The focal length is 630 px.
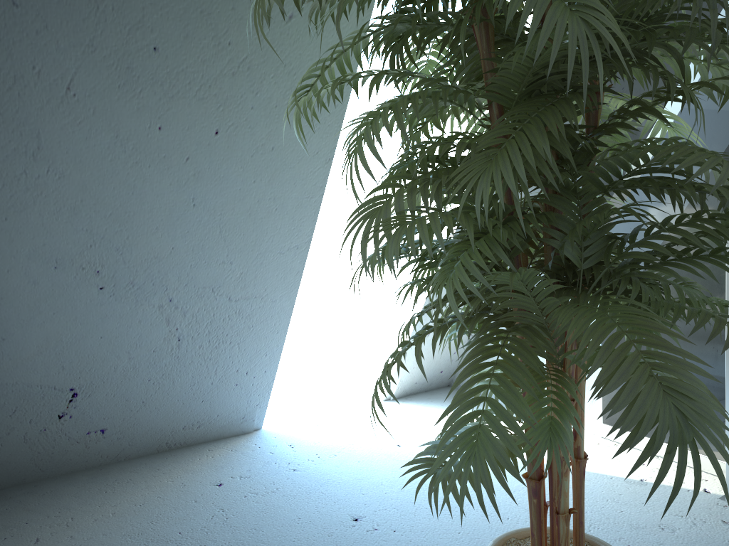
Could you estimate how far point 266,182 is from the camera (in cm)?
203

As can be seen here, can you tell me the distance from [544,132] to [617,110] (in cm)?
24

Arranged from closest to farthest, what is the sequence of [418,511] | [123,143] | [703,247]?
[703,247] < [123,143] < [418,511]

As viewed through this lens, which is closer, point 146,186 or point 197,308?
point 146,186

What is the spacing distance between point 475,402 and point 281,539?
1170 millimetres

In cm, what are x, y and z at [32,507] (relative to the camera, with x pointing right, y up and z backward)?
(-118, -83, -223)

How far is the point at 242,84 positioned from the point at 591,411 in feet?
6.31

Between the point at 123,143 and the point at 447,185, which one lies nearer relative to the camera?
the point at 447,185

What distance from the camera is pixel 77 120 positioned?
163 cm

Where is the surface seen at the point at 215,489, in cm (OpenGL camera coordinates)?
(-55, -79, -231)

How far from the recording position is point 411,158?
1259mm

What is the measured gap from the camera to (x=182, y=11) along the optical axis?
61.9 inches

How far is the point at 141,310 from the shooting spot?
2.14 metres

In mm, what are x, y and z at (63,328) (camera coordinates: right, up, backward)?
(-977, -181, -2046)

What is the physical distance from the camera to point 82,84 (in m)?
1.58

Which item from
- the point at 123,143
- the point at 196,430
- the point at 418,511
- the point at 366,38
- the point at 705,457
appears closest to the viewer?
the point at 366,38

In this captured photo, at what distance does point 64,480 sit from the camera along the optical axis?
246 centimetres

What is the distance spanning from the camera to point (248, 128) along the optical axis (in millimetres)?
1869

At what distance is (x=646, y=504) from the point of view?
202 centimetres

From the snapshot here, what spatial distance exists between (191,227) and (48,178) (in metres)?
0.45

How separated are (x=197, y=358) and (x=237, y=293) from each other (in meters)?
0.34

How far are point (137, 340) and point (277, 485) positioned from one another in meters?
0.73

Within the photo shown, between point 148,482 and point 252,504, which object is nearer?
point 252,504
